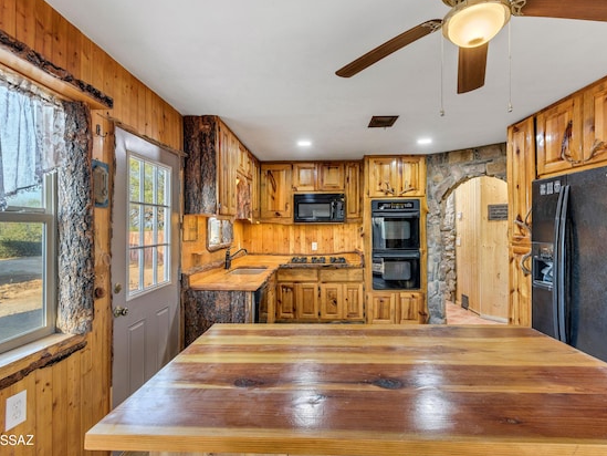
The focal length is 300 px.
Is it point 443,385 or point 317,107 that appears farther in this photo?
point 317,107

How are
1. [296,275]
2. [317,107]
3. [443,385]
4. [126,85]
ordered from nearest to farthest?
[443,385]
[126,85]
[317,107]
[296,275]

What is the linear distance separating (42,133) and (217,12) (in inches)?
38.1

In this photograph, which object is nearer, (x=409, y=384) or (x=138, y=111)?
(x=409, y=384)

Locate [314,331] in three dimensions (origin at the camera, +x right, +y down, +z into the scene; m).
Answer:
(0.05, 0.46, 1.33)

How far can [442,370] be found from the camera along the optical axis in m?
0.98

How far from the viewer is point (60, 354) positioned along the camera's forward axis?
1346mm

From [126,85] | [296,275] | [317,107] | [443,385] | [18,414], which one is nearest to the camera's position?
[443,385]

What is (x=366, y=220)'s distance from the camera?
163 inches

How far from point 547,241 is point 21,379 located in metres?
3.02

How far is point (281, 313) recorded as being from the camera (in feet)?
13.5

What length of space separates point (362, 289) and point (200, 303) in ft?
7.60

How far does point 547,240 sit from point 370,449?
2147 millimetres

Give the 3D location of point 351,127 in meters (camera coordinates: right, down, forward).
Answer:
(0.46, -0.99, 2.96)

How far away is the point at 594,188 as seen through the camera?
1779 millimetres

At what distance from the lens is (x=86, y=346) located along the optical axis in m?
1.51

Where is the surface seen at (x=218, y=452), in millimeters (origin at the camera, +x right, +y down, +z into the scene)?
(-190, 495, 657)

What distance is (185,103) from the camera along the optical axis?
2.32 metres

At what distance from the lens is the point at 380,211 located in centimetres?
408

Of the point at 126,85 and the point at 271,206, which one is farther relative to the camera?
the point at 271,206

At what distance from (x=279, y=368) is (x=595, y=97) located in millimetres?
2738

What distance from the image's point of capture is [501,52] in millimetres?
1722

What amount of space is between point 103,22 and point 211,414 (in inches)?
69.1
